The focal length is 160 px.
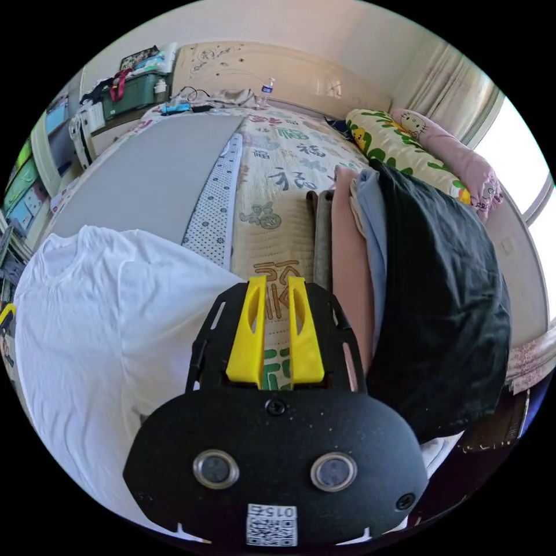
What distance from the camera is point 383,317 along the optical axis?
214 mm

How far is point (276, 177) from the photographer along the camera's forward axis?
50.1 cm

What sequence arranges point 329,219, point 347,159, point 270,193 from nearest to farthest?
point 329,219, point 270,193, point 347,159

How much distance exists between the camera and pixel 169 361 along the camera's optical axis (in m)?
0.23

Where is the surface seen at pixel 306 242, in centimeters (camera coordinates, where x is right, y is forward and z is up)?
(6.5, 39.4, 10.2)

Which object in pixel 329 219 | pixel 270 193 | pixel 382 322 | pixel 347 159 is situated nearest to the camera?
pixel 382 322

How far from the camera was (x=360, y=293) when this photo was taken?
0.26m

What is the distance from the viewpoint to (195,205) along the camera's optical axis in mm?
373

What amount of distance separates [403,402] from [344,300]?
7.47 inches

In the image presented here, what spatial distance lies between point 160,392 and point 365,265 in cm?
42.0

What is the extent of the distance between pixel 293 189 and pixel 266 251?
270 millimetres

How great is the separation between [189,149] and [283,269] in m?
0.66

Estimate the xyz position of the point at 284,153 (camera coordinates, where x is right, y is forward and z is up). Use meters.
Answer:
(0.021, 0.618, 0.598)

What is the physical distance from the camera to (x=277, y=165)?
547 mm

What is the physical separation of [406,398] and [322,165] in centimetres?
87.8

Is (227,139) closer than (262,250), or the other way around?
(262,250)

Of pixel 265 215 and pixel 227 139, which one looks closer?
pixel 265 215

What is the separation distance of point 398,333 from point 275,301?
0.23m

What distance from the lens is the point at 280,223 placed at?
0.41 meters

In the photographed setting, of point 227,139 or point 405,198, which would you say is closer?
point 405,198

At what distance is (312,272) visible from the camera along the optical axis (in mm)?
365

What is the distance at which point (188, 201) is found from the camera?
1.220 feet

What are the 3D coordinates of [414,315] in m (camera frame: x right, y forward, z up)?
(0.188, 0.181, -0.044)
